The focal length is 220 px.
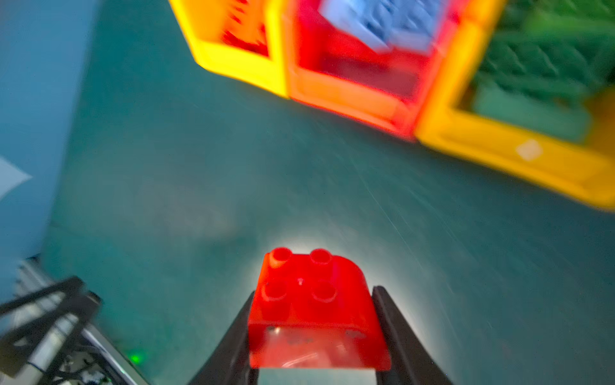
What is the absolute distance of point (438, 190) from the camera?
0.625 ft

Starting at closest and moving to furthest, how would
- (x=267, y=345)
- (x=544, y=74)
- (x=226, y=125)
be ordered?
1. (x=267, y=345)
2. (x=544, y=74)
3. (x=226, y=125)

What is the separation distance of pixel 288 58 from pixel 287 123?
0.232ft

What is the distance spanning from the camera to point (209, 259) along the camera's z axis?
0.271m

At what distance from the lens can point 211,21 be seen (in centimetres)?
21.5

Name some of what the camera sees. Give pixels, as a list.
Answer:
- red lego (316, 310)

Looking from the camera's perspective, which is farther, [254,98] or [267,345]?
[254,98]

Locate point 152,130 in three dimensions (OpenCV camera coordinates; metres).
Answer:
(-0.224, -0.067, 0.312)

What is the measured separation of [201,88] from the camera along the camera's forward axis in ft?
0.930

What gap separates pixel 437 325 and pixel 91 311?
27.4cm

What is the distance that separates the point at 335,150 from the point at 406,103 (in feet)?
0.264

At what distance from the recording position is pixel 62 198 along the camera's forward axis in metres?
0.386

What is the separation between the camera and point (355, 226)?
213mm

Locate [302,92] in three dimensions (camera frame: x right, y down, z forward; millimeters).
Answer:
(-4, -74, 196)

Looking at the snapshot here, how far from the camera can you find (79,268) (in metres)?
0.364

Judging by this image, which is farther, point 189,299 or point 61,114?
point 61,114

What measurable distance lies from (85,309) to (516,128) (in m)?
0.319

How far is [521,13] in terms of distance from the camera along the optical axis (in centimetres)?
13.8
